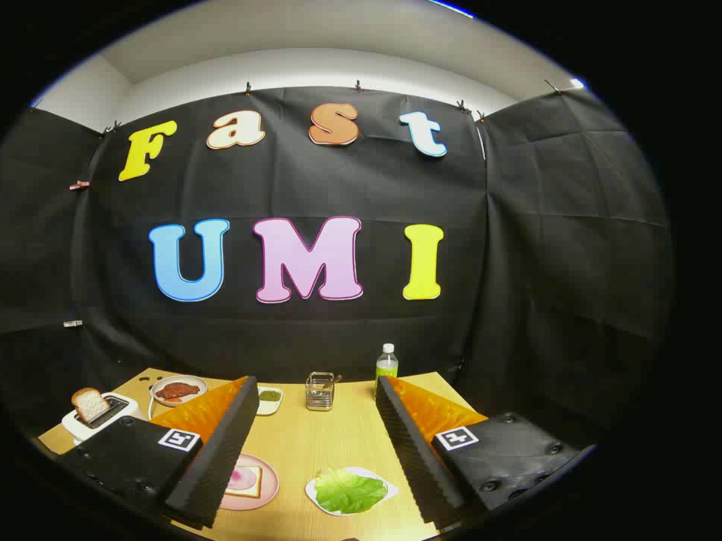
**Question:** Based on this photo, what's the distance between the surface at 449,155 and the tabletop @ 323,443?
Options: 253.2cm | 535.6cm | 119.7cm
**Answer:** 119.7cm

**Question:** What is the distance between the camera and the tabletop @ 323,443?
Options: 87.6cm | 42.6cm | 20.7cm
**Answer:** 42.6cm

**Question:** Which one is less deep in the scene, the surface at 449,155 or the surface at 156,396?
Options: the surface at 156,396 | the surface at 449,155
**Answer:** the surface at 156,396

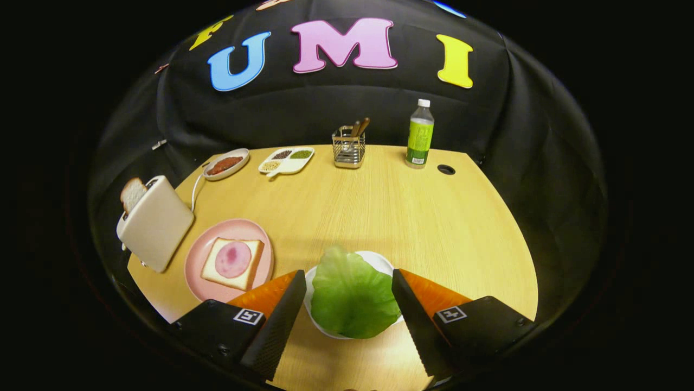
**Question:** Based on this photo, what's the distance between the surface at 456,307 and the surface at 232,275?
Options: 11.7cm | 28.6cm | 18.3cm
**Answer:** 28.6cm

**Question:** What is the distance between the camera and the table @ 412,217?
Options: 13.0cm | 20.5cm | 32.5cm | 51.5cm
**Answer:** 32.5cm

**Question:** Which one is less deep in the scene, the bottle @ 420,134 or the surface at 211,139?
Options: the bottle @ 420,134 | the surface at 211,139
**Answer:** the bottle @ 420,134

